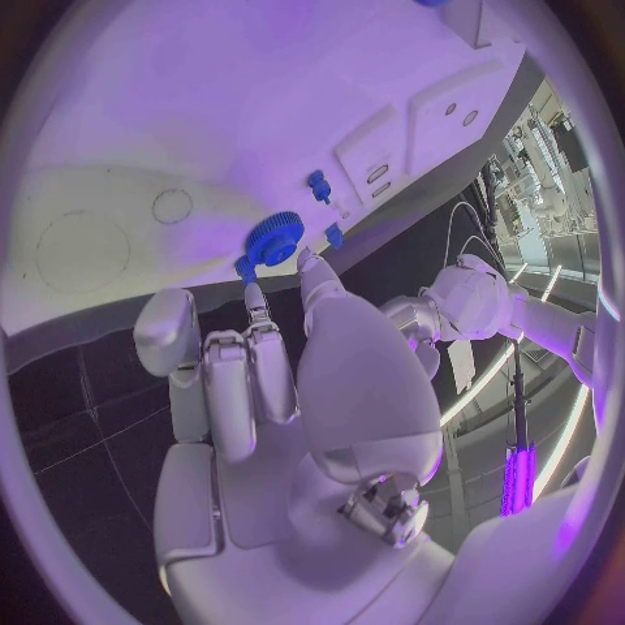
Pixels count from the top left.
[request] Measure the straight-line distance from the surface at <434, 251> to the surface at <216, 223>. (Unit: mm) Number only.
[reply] 715
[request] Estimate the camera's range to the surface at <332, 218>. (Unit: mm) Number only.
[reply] 205
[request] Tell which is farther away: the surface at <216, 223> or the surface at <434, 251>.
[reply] surface at <434, 251>
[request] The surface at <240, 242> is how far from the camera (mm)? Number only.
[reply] 149
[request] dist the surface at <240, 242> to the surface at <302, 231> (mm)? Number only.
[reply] 60
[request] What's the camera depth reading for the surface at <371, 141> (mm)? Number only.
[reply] 101
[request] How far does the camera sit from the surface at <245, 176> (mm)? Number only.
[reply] 89
